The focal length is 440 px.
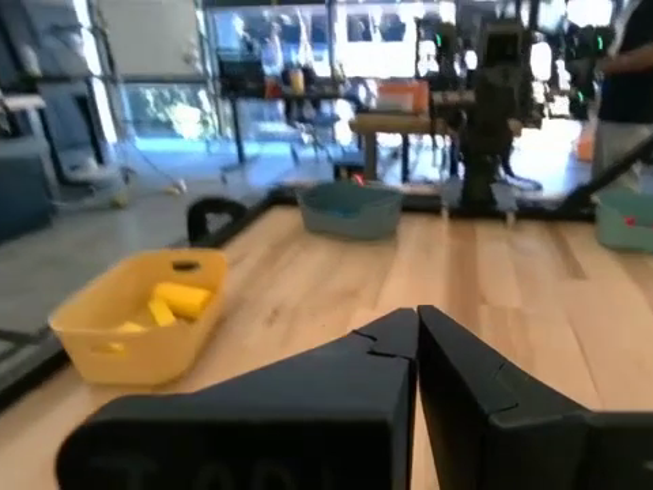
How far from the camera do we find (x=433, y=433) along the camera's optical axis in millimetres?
84

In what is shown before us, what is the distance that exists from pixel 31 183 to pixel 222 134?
79.40 inches

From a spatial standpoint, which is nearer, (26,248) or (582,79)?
(582,79)

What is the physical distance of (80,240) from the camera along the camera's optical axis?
309.9 centimetres

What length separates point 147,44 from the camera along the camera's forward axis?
468.0 cm

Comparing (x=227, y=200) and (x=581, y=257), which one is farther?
(x=227, y=200)

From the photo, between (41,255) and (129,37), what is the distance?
9.298 ft

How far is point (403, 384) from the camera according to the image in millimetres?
64

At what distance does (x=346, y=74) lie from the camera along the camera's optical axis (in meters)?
4.33

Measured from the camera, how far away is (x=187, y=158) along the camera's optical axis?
4.86 metres

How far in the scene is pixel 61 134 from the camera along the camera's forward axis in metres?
3.96

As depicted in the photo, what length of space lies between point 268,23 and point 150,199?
6.793ft

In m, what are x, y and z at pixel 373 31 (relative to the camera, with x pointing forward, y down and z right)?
(4.155, -2.016, 0.452)

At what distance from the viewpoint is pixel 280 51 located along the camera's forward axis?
14.534ft

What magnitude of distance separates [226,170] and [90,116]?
1.23 metres

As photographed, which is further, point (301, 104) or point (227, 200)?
point (301, 104)

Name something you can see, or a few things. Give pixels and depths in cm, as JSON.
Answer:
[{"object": "orange tray", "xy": [94, 336], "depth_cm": 35.6}, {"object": "yellow blocks", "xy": [172, 302], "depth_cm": 45.7}]

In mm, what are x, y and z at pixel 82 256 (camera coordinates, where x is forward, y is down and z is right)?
(2830, 72, -1470)
